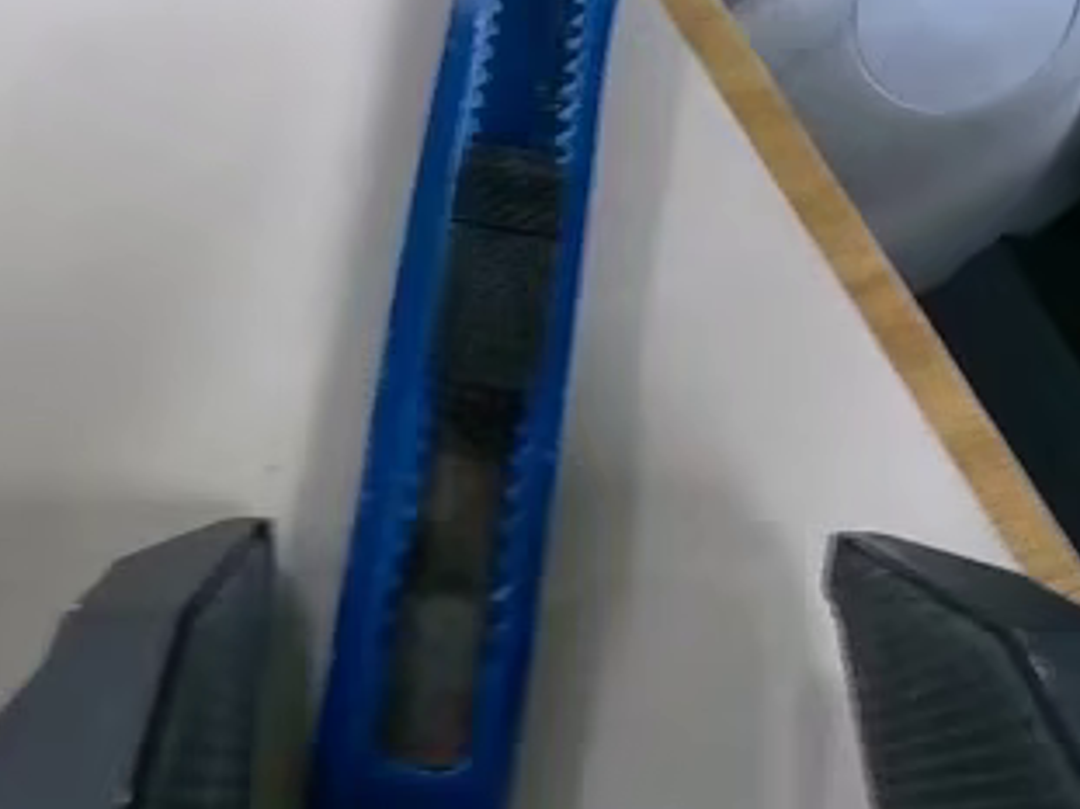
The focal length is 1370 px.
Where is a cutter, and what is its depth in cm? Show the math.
Position in the image: (480, 328)
Edge pixels: (360, 514), (542, 541)
Span in pixels = √((542 - 360)² + (541 - 514)²) = 184 px
Actual span ≈ 1.4 cm
Depth = focal length × actual span / span in pixels = 1370 × 1.4 / 184 = 10.4 cm
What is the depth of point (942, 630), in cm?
8.8
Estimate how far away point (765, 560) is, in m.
0.109
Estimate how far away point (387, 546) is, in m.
0.098
